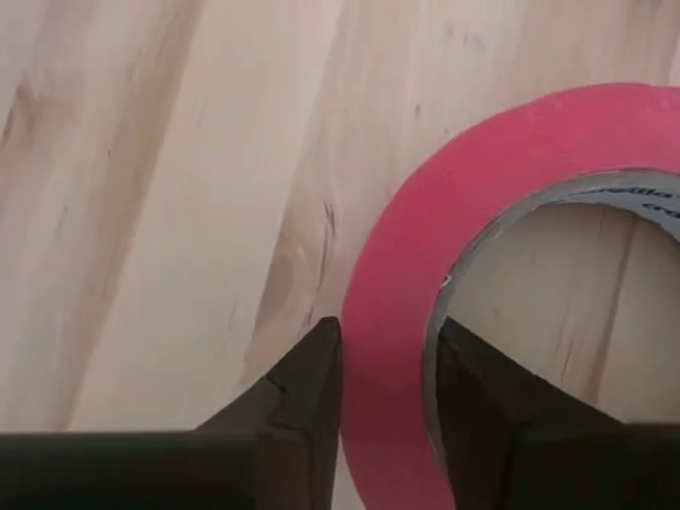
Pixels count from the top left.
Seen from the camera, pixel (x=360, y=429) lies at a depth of 4 inches.
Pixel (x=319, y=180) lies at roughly 5 inches from the camera.
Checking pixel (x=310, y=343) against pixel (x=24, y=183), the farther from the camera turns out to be pixel (x=24, y=183).
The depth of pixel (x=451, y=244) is 4 inches.
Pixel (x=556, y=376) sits 5 inches from the camera.
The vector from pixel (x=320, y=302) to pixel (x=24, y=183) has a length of 4 inches.
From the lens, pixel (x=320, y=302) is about 5 inches away.
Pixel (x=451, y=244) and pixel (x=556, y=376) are 2 inches apart.
